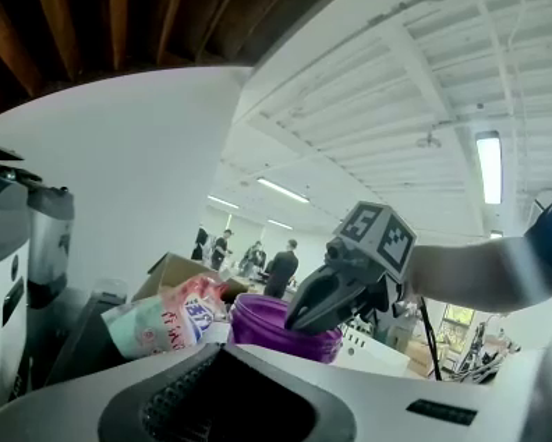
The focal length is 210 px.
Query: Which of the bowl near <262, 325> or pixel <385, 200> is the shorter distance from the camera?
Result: The bowl near <262, 325>.
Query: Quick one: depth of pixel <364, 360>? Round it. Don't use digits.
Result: Two hundred fifty-two centimetres.
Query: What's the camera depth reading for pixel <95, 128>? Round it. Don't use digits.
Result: Ninety-five centimetres.
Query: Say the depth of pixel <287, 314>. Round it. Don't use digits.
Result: Twenty-six centimetres.
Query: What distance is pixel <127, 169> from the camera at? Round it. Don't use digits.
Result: One hundred eleven centimetres.
